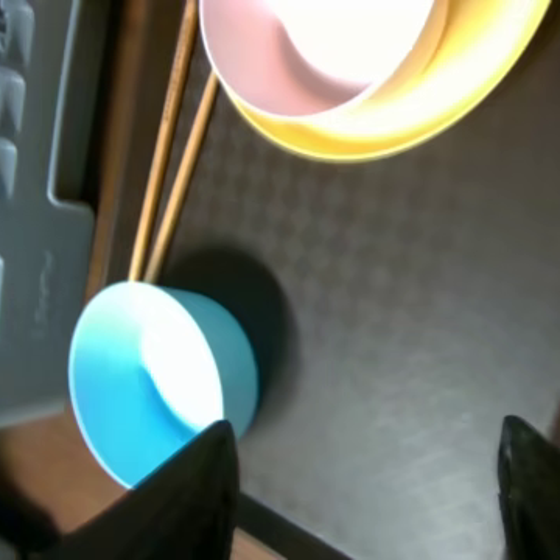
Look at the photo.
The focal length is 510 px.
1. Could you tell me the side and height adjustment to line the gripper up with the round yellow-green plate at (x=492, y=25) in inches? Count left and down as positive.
(-2.3, -3.2)
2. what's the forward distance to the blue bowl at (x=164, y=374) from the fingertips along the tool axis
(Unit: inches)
7.9
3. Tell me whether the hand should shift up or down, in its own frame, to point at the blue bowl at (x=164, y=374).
down
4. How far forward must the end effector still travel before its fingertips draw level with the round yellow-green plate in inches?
6.9
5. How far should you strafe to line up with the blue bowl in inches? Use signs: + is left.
5.0
